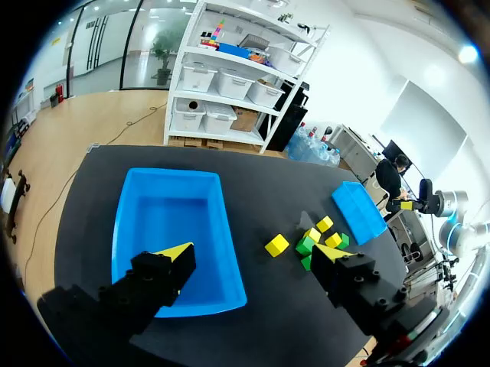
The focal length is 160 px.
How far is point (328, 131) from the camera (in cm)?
206.5
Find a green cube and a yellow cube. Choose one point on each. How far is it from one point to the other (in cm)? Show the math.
Green cube: pixel (305, 245), depth ~ 31.6 cm
Yellow cube: pixel (278, 245), depth ~ 29.1 cm
Offset across the image ~ 6.4 cm
Depth offset = 31.6 - 29.1 = 2.5 cm
Total distance = sqrt(offset across the image**2 + depth offset**2) = sqrt(6.4**2 + 2.5**2) = 6.9 cm
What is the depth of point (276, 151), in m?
2.059
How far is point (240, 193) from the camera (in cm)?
38.2
